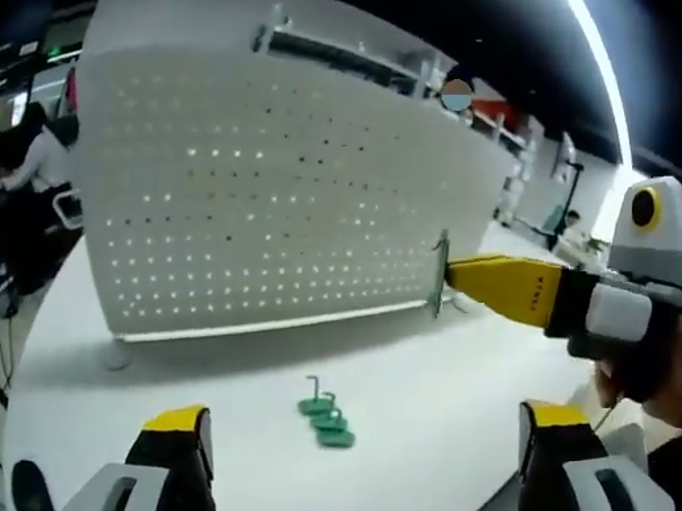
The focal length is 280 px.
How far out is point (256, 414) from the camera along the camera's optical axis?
0.924 feet

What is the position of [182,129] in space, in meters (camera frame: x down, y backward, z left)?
(-0.134, -0.240, 0.168)

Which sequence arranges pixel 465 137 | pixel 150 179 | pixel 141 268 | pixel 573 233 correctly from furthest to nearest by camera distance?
pixel 573 233 → pixel 465 137 → pixel 141 268 → pixel 150 179

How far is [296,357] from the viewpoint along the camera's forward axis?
0.382m

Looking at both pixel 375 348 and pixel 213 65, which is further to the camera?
pixel 375 348

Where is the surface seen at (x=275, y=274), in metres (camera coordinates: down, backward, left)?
(0.026, -0.384, 0.091)

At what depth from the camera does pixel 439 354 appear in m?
0.446

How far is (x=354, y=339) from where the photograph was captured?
44.5cm

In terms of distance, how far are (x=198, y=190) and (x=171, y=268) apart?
0.340 feet

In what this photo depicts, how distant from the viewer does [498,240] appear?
55.48 inches

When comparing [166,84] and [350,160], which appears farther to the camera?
[350,160]

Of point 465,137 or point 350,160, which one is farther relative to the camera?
point 465,137

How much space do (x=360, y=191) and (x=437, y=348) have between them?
0.996 feet

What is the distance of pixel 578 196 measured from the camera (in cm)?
362.5

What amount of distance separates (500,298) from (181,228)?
321 mm

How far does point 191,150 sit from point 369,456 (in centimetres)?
39.1

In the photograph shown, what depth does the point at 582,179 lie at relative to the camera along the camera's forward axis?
3554 millimetres

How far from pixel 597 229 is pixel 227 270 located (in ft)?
17.854

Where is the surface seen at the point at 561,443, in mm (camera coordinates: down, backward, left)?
(58, -52, -69)

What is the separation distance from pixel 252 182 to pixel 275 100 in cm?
9.8

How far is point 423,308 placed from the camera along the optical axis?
0.575 meters

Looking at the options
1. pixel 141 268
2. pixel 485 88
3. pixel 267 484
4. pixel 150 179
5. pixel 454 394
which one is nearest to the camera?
pixel 267 484

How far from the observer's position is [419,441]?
0.927 feet
